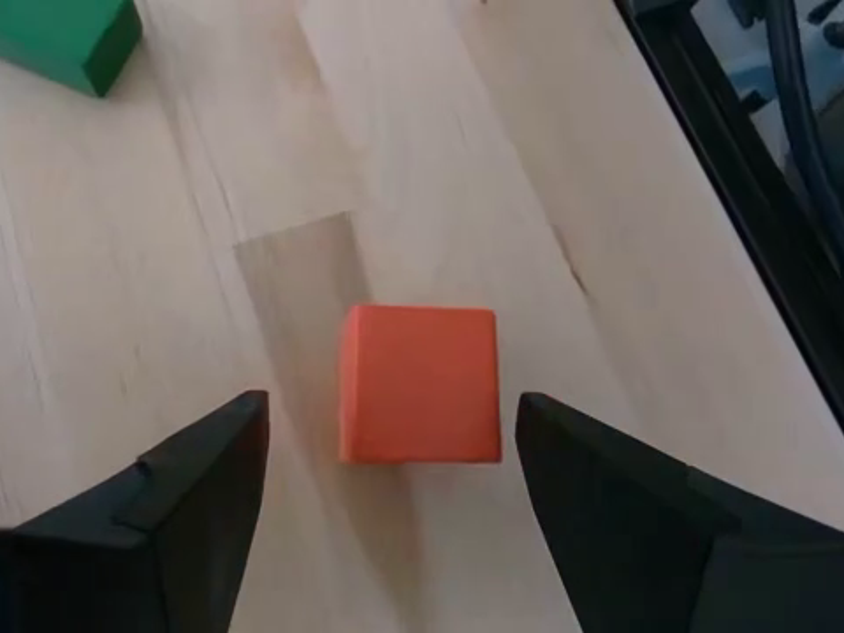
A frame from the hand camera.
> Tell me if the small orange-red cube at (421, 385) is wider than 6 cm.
No
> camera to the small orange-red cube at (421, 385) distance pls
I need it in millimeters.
The camera is 111 mm from the small orange-red cube at (421, 385).
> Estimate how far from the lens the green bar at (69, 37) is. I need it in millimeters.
Depth: 140 mm.
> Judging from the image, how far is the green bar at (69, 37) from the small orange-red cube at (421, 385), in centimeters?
Somewhere around 12.1 cm.
